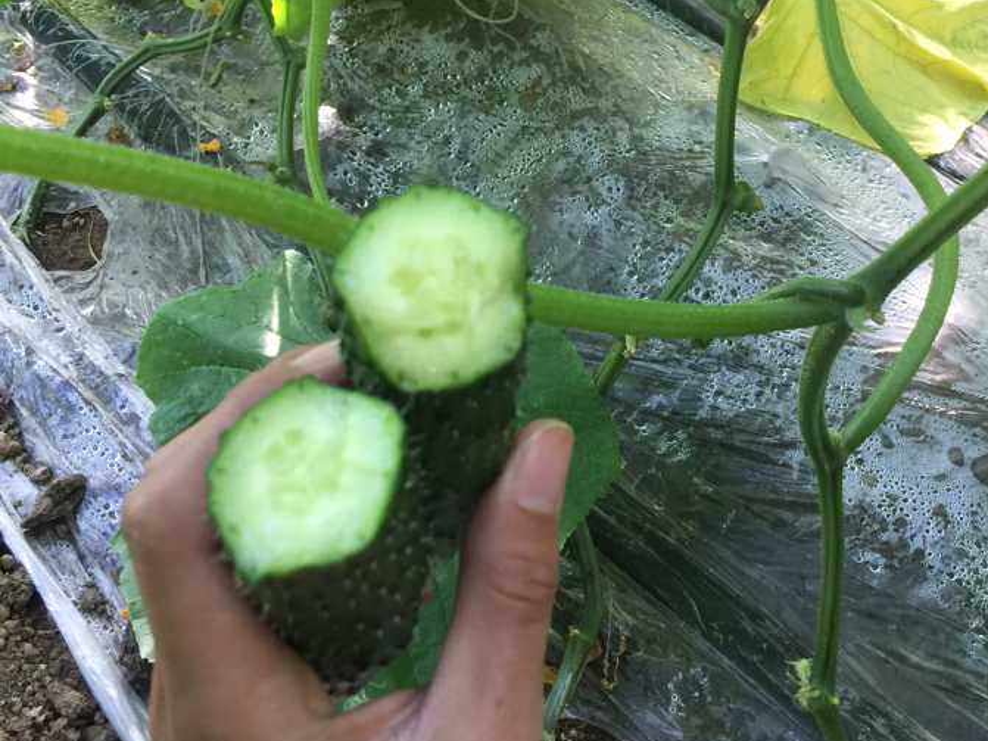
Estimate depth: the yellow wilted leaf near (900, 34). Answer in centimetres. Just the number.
67.3
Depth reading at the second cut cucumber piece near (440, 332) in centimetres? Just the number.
29.0
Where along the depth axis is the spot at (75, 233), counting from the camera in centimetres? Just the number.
63.1
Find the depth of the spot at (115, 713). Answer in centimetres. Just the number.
52.3
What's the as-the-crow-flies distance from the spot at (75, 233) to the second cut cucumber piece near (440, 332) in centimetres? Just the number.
38.9
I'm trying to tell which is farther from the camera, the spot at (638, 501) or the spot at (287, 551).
spot at (638, 501)
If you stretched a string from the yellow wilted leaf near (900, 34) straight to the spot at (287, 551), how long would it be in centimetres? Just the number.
45.9
